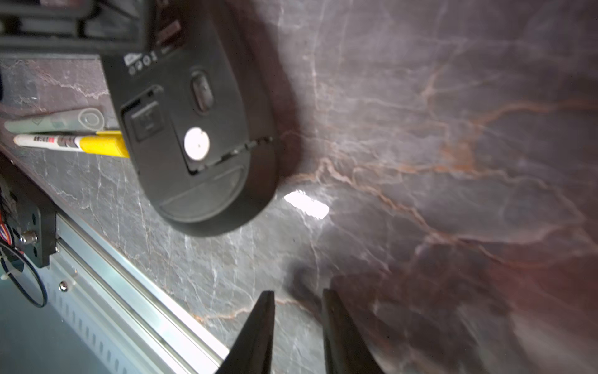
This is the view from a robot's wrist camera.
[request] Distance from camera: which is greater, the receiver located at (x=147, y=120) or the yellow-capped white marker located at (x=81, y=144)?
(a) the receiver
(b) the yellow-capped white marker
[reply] b
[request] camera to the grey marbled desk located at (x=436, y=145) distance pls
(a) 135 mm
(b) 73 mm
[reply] b
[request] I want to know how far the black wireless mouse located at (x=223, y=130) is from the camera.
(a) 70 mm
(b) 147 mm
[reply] a
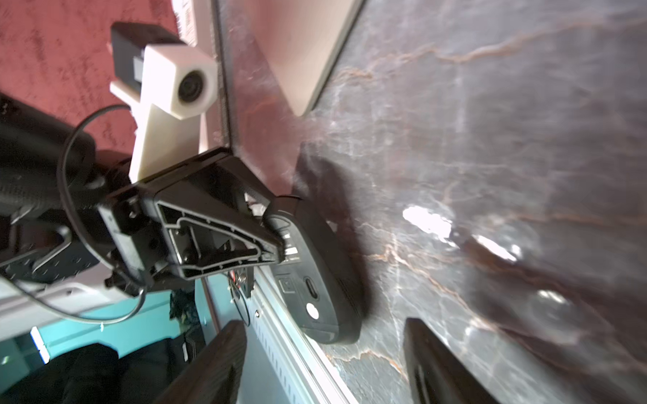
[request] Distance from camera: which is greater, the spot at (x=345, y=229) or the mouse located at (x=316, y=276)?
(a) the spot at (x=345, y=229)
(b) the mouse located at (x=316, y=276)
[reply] a
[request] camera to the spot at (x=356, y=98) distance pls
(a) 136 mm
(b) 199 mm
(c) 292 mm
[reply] a
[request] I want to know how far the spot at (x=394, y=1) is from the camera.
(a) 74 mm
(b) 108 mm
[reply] b
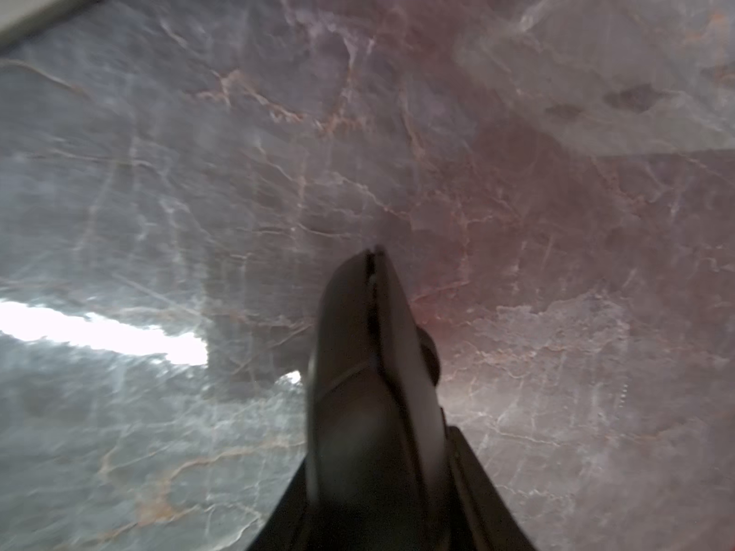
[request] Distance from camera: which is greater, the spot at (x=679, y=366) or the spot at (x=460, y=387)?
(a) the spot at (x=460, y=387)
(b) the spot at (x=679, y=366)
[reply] b
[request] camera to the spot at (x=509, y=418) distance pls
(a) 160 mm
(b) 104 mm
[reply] a
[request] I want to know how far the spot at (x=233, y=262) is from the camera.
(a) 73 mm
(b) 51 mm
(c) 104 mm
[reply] c
